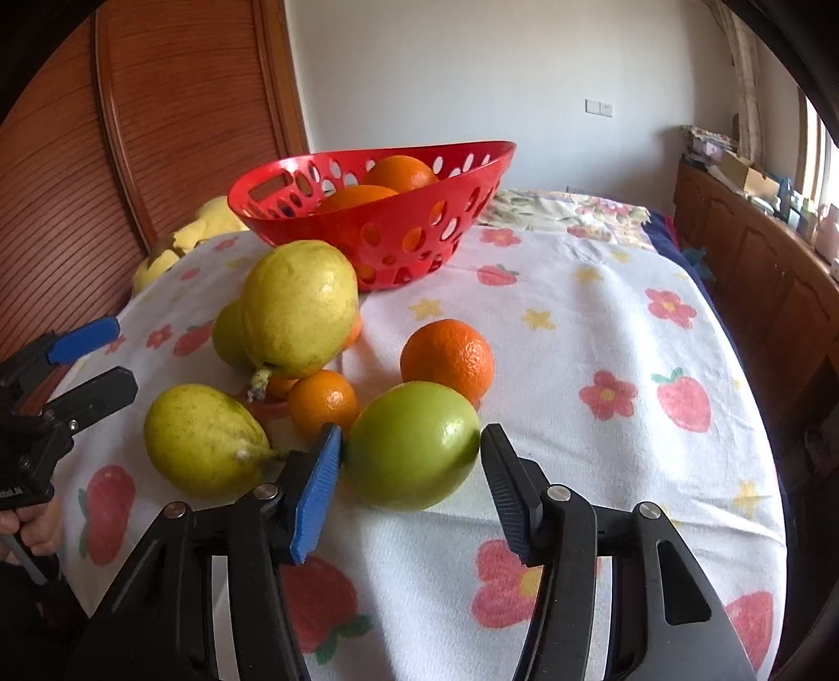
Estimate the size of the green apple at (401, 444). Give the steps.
True span ≈ 4.8 cm
Opposite edges: (346, 435), (476, 457)
Apparent span = sqrt((476 - 346)^2 + (457 - 435)^2) = 132 px
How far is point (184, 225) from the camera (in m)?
0.746
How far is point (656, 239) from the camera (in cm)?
84.9
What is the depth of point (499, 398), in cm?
16.8
